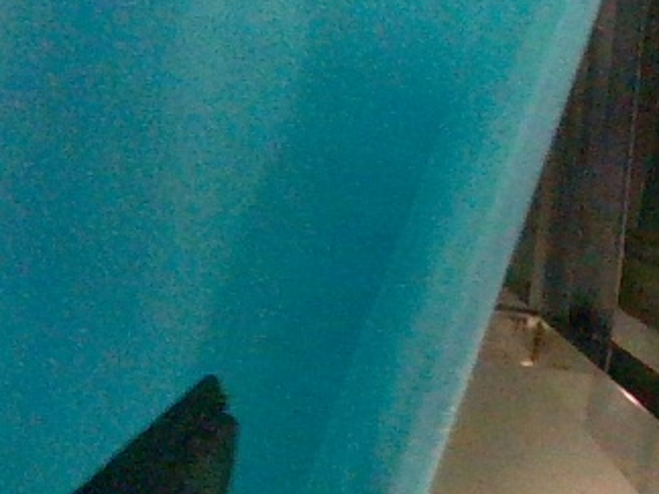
Sideways distance, fingertips to the bin at (161, 21)? No need to be exact.
Answer:
Left: 65 mm.
What is the vertical displacement of the bin at (161, 21) from the gripper axis in the gripper frame? No need to be exact.
Answer:
Up: 20 mm.
What's the range from the camera to the bin at (161, 21)? No need to be exact.
Answer:
174 mm.
